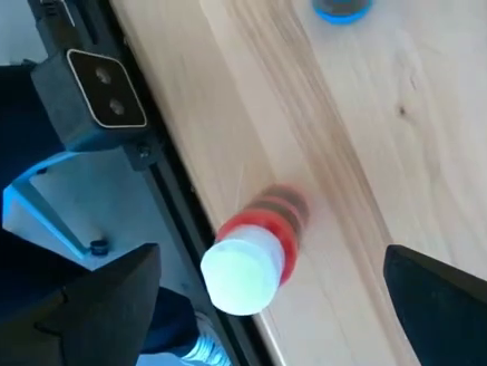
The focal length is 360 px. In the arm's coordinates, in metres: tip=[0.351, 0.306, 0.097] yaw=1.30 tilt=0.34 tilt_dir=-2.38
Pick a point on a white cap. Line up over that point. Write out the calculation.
White cap: pixel (242, 261)
Where the gripper would land: (297, 226)
Offset right in the image ~ -0.013 m
Offset up in the image ~ -0.005 m
Image right, in the arm's axes = (cos(yaw), sin(yaw)) = (cos(1.30), sin(1.30)) = (0.267, 0.964)
Image up, in the arm's axes = (-sin(yaw), cos(yaw)) = (-0.964, 0.267)
Move = offset right * image right + offset up * image up = -0.013 * (0.267, 0.964) + (-0.005) * (-0.964, 0.267) = (0.001, -0.014) m
Target = tip + move = (0.351, 0.306) + (0.001, -0.014) = (0.352, 0.292) m
Length of the move = sqrt(0.001**2 + (-0.014)**2) = 0.014 m
Lined up before moving (within 0.02 m)? 0.014 < 0.02, so yes
